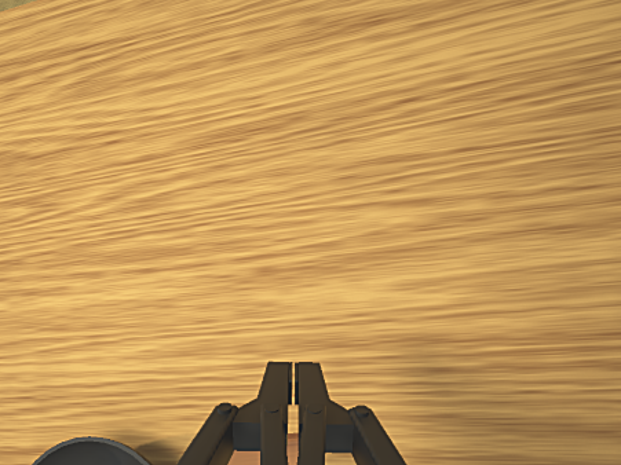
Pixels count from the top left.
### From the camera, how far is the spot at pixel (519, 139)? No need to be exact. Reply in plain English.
The spot at pixel (519, 139) lies at roughly 28 cm from the camera.

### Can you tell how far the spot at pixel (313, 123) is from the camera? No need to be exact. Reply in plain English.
The distance between the camera and the spot at pixel (313, 123) comes out to 31 cm.

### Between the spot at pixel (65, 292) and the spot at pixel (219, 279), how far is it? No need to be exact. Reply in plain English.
Measured point to point, the spot at pixel (219, 279) and the spot at pixel (65, 292) are 14 cm apart.

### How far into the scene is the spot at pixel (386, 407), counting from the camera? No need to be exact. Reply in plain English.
From the viewpoint of this photo, the spot at pixel (386, 407) is 26 cm away.

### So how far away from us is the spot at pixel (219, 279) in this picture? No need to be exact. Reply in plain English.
The camera is separated from the spot at pixel (219, 279) by 30 cm.

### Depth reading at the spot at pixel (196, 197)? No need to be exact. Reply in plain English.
The camera is separated from the spot at pixel (196, 197) by 32 cm.

